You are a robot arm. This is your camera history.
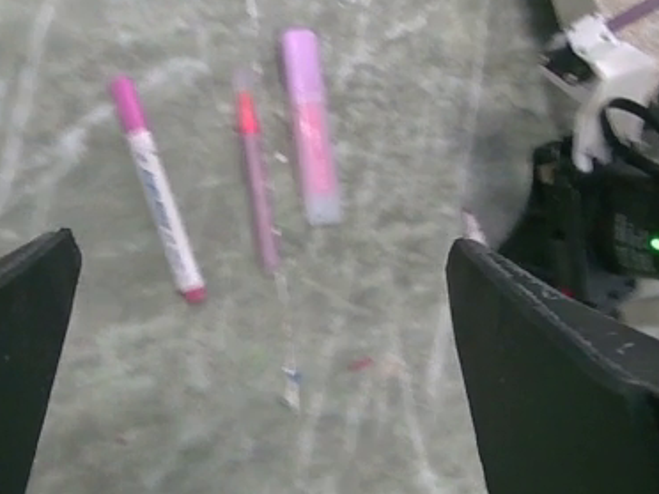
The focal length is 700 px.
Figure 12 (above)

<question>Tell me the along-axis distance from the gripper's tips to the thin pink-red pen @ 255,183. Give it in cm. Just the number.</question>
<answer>16</answer>
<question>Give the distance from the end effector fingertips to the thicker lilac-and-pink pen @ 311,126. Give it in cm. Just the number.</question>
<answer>26</answer>
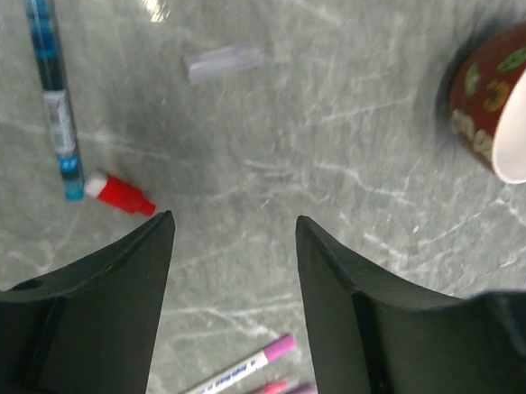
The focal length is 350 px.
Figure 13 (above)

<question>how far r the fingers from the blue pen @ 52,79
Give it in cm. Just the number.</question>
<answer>11</answer>
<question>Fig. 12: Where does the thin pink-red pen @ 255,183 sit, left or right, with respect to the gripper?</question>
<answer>left</answer>
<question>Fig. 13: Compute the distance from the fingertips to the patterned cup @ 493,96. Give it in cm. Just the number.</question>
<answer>18</answer>
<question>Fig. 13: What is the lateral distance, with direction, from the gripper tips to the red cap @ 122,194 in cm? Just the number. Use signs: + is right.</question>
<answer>-7</answer>
